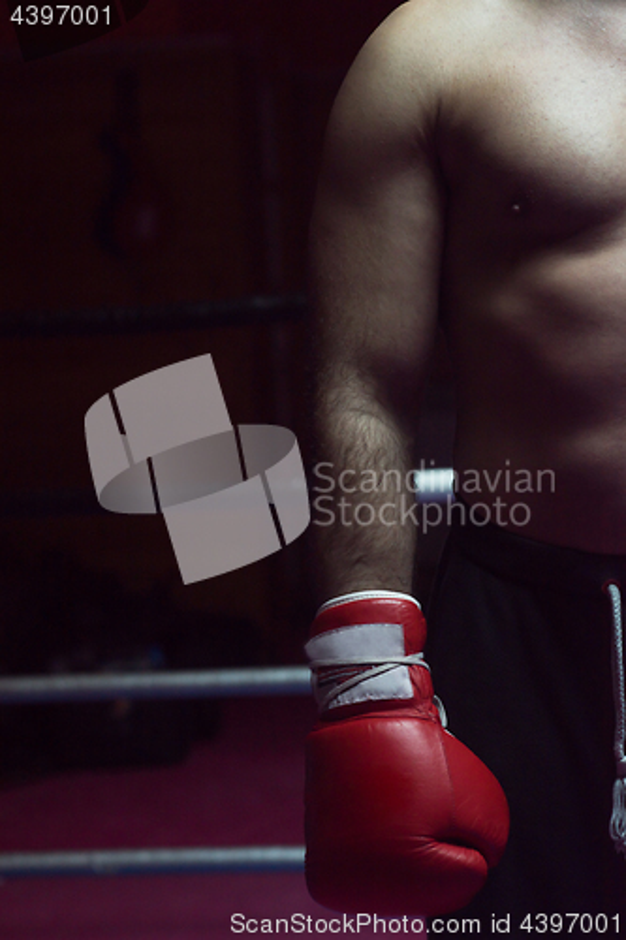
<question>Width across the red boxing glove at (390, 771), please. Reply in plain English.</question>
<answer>The red boxing glove at (390, 771) is approximately 0.5 ft in width.</answer>
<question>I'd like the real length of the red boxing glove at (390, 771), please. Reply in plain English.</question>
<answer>Measured end to end, the red boxing glove at (390, 771) is approximately 1.0 ft.</answer>
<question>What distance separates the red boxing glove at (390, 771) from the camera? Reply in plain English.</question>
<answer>The red boxing glove at (390, 771) has a depth from the camera of 4.0 ft.</answer>
